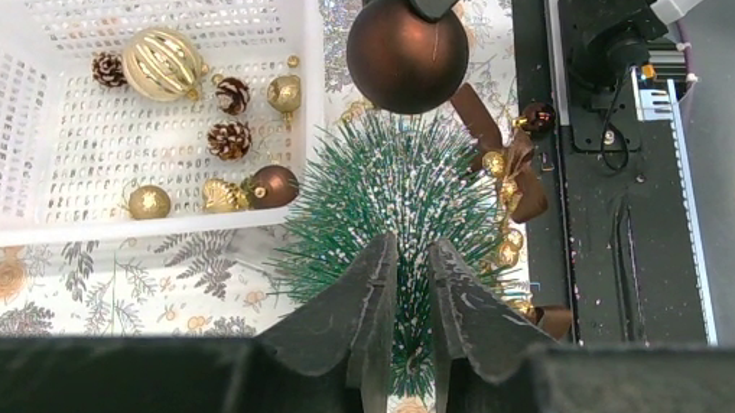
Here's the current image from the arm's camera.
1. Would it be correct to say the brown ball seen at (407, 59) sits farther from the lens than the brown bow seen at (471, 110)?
No
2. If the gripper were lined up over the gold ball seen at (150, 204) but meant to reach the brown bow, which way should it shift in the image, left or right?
Right
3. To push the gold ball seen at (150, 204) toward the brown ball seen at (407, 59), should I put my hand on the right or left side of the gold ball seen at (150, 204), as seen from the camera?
Left
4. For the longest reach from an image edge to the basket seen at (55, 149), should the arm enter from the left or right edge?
Right
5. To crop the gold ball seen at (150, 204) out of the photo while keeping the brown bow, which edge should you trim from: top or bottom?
Bottom
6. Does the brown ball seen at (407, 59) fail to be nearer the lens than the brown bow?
No
